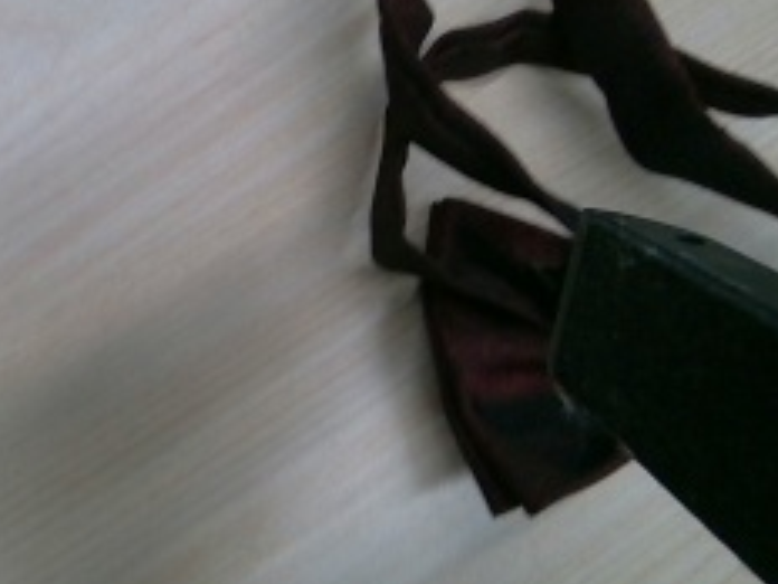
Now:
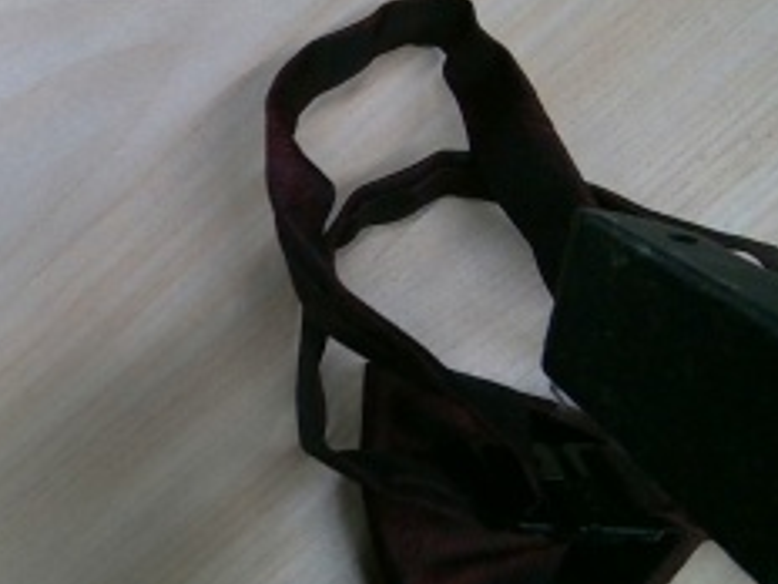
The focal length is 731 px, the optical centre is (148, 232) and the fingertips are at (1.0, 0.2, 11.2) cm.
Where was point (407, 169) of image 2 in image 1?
[495, 22]
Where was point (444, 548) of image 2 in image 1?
[500, 352]
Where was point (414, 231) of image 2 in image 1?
[489, 90]
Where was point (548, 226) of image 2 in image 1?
[632, 87]
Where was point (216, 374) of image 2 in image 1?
[293, 195]
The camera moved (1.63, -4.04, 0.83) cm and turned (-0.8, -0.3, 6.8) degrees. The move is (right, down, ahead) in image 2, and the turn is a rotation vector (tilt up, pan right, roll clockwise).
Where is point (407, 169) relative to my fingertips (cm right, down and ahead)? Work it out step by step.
In image 1: (495, 22)
Lens distortion: small
Corrected for the turn = (495, 22) rotated by (0.8, 0.3, -6.8) degrees = (473, -30)
Disparity in y = -30 - 169 = -199 px
Pixels from centre = -30 - 232 = -262 px
Depth = (focal length * move down - pixels from centre * move ahead) / disparity = (731 * (-4.04) - (-262) * 0.83) / (-199) = (-2953.24 - (-217.46)) / (-199) = -2735.78 / (-199) = 13.7 cm
Right of the camera = (x - centre x) * depth / focal length = (407 - 148) * 13.7 / 731 = 4.9 cm
Down from the camera = (y - centre y) * depth / focal length = (169 - 232) * 13.7 / 731 = -1.2 cm
From the fingertips = (right, down, depth) - fingertips = (4.9, -1.2, 13.7) - (1.0, 0.2, 11.2) = (3.9, -1.4, 2.5) cm
If I closed now, would that point be between the fingertips? no
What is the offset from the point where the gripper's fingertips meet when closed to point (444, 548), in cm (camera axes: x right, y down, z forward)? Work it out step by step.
In image 1: (500, 352)
Lens distortion: small
Corrected for the turn = (500, 352) rotated by (0.8, 0.3, -6.8) degrees = (515, 299)
Disparity in y = 299 - 548 = -249 px
Pixels from centre = 299 - 232 = 67 px
Depth = (focal length * move down - pixels from centre * move ahead) / disparity = (731 * (-4.04) - 67 * 0.83) / (-249) = (-2953.24 - 55.61) / (-249) = -3008.85 / (-249) = 12.1 cm
Right of the camera = (x - centre x) * depth / focal length = (444 - 148) * 12.1 / 731 = 4.9 cm
Down from the camera = (y - centre y) * depth / focal length = (548 - 232) * 12.1 / 731 = 5.2 cm
From the fingertips = (right, down, depth) - fingertips = (4.9, 5.2, 12.1) - (1.0, 0.2, 11.2) = (3.9, 5.0, 0.9) cm
If I closed now, would that point be between the fingertips? no
